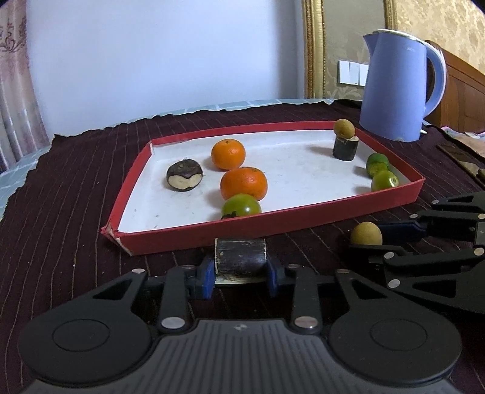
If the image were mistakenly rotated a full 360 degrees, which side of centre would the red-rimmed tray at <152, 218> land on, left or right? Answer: left
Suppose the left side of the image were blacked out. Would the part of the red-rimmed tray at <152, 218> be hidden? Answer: yes
